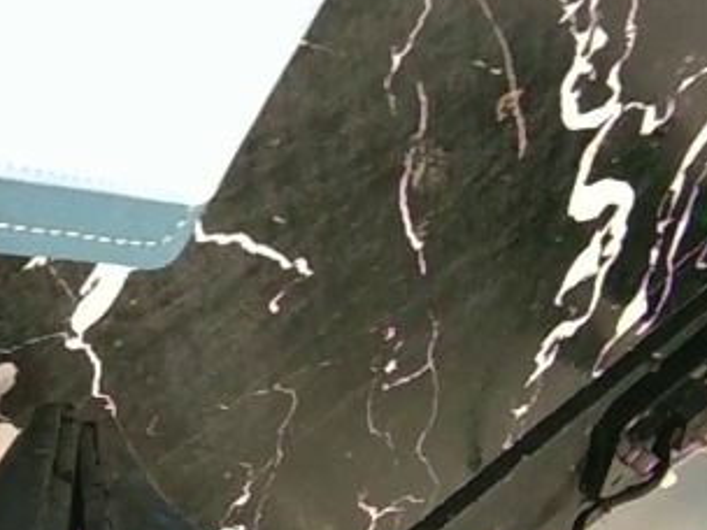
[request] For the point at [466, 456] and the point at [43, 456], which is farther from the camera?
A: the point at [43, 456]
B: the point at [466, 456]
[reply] B
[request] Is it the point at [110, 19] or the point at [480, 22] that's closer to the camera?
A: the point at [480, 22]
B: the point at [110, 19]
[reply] B
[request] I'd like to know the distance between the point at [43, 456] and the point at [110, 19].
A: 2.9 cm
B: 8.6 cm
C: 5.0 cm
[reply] C
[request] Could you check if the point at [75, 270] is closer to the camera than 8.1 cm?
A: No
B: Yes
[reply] A
